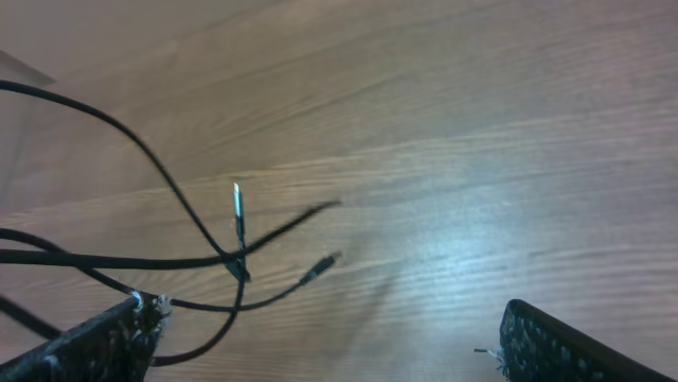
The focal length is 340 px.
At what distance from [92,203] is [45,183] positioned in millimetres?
209

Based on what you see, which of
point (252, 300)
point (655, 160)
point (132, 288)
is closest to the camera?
point (655, 160)

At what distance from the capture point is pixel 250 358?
0.480 m

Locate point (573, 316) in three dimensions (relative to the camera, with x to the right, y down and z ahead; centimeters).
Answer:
(25.2, 13.5, 36.0)

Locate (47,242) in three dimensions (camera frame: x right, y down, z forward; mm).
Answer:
(-627, 115, 738)

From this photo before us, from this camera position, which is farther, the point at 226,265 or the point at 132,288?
the point at 132,288

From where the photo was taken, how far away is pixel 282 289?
49.5 centimetres

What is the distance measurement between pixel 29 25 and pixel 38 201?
404mm

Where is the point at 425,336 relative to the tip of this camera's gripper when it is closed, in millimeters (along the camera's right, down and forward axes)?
(106, 140, 312)

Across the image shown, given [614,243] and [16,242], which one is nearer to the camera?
[614,243]

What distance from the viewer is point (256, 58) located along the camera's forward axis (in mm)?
671

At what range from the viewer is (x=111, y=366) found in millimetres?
73

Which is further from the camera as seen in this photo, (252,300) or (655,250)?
(252,300)

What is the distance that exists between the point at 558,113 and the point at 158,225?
660 millimetres

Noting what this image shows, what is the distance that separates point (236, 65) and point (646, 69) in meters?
0.644

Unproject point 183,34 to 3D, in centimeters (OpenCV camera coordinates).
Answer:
(-35.2, -35.8, 79.0)

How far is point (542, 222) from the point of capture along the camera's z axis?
1.308 ft

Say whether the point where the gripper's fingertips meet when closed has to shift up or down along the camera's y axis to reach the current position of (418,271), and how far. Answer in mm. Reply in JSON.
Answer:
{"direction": "down", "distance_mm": 68}

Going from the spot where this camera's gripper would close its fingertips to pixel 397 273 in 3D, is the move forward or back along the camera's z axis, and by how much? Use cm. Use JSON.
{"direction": "forward", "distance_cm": 34.7}

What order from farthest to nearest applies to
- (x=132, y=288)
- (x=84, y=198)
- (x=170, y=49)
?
(x=170, y=49) → (x=84, y=198) → (x=132, y=288)

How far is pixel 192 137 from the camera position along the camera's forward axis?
0.669 meters

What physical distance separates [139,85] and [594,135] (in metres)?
0.877

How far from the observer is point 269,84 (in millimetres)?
636

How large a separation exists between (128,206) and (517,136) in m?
0.692

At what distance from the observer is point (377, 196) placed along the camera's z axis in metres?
0.485

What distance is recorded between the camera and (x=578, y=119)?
42.0cm

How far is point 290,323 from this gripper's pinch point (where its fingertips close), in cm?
41.3
